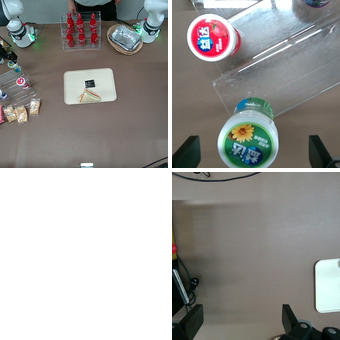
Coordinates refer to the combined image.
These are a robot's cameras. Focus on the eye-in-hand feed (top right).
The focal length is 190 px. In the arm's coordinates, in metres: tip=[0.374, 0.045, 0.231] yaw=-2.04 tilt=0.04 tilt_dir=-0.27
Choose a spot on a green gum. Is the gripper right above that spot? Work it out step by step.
Green gum: pixel (247, 143)
Spot straight below the gripper: (256, 133)
Gap right in the picture ≈ -0.008 m
Gap up in the picture ≈ -0.009 m
Picture right, in the arm's axes = (cos(yaw), sin(yaw)) = (cos(-2.04), sin(-2.04)) = (-0.452, -0.892)
Picture up, in the arm's axes = (-sin(yaw), cos(yaw)) = (0.892, -0.452)
Move = gap right × picture right + gap up × picture up = -0.008 × (-0.452, -0.892) + (-0.009) × (0.892, -0.452) = (-0.004, 0.011) m
Target = tip + move = (0.374, 0.045) + (-0.004, 0.011) = (0.370, 0.056) m
Distance to move = √((-0.004)² + 0.011²) = 0.012 m
Lined up (within 0.02 m)? 0.012 < 0.02, so yes
